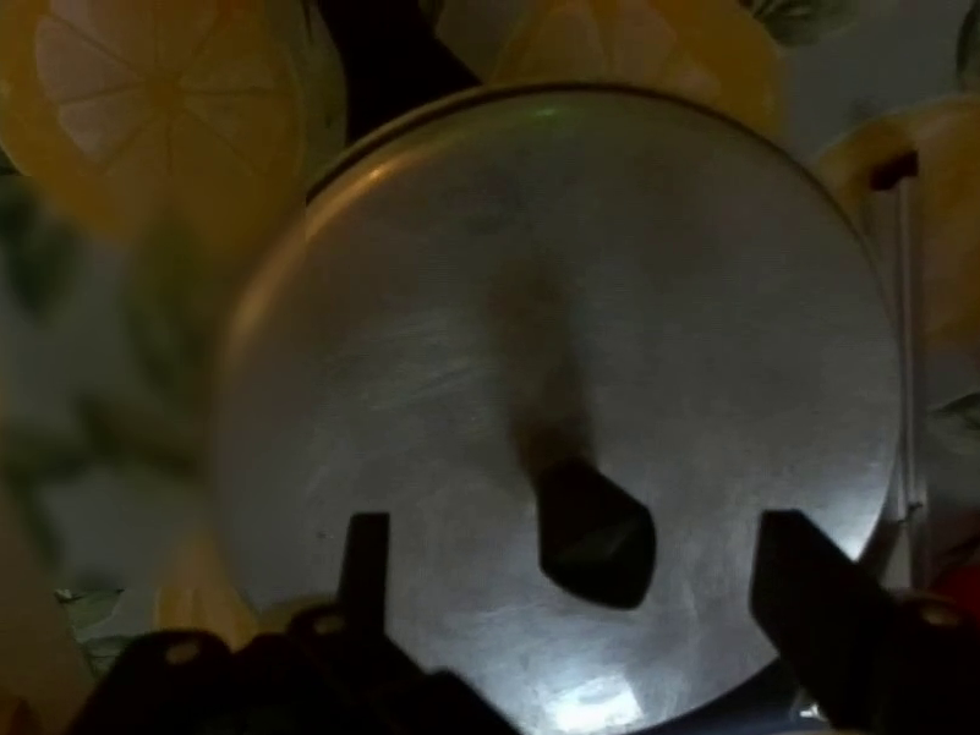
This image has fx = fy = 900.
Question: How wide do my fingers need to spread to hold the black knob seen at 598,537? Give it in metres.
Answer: 0.022 metres

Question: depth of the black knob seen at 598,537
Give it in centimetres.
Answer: 16.3 centimetres

